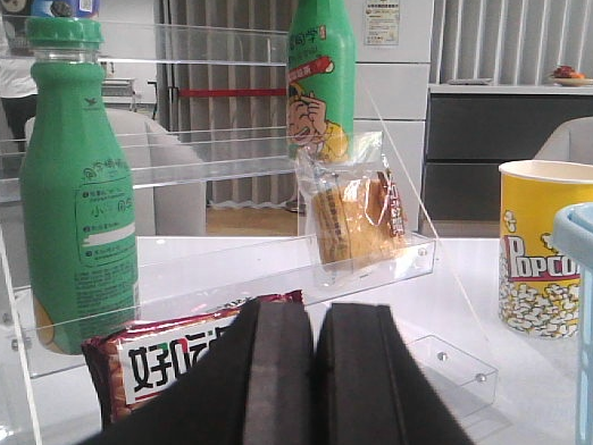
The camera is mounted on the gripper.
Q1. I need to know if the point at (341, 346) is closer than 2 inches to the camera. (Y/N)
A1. N

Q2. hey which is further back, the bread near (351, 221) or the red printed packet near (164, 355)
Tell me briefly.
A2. The bread, I'd say.

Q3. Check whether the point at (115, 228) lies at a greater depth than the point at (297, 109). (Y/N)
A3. N

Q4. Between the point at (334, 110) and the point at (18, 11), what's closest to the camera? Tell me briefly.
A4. The point at (18, 11) sits closer.

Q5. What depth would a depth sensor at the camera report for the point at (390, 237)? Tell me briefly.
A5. I'd estimate 19.3 inches.

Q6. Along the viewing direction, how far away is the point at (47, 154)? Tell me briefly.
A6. It's roughly 13.1 inches from the lens.

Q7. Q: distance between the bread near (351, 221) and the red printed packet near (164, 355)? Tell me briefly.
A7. My estimate is 8.0 inches.

